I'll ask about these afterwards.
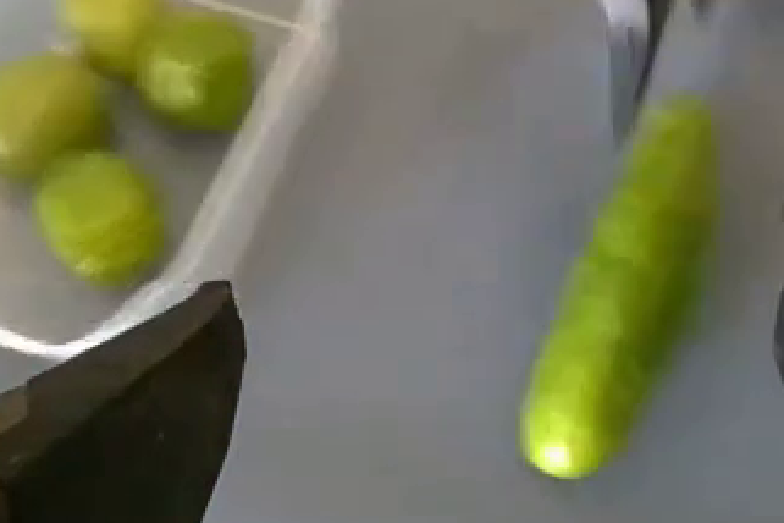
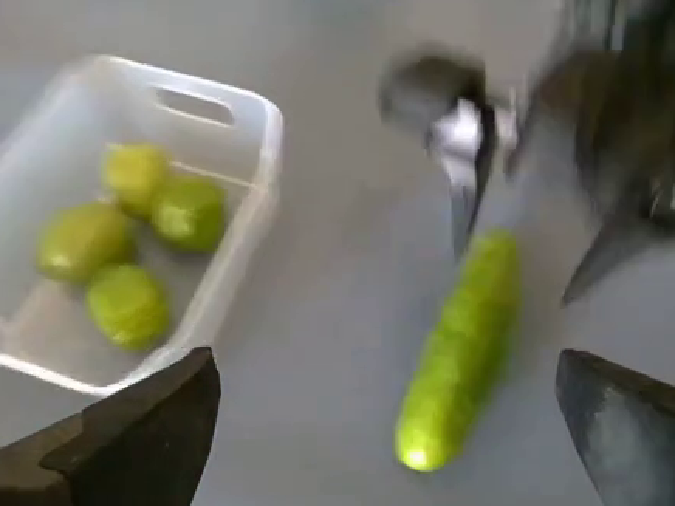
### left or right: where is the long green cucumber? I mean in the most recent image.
Right

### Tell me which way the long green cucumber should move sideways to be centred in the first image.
Left

